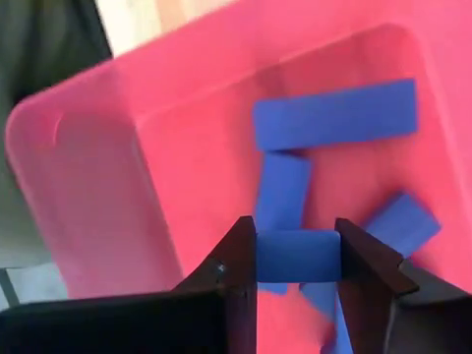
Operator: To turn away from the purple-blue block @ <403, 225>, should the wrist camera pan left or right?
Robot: left
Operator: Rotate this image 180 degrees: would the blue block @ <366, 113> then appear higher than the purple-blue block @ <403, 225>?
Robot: no
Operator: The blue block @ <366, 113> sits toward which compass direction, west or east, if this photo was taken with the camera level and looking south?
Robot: west
